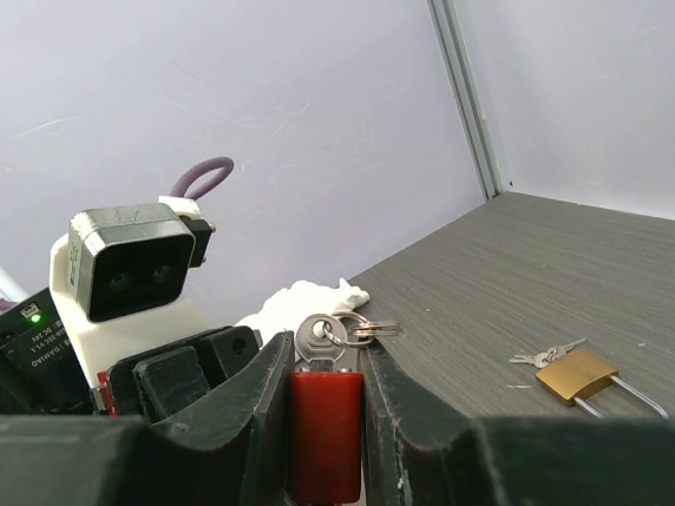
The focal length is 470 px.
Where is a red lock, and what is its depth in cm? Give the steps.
Location: (327, 398)
Edges: (325, 503), (326, 372)
Apparent size = √((326 − 325)² + (503 − 372)²) = 131 px
Actual size ≈ 3.1 cm
Distance = focal length × actual size ÷ apparent size = 470 × 3.1 ÷ 131 = 11.1 cm
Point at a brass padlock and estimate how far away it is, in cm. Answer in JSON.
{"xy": [576, 376], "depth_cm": 43.2}
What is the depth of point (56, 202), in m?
0.711
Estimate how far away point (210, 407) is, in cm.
8.6
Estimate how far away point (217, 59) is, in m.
0.724
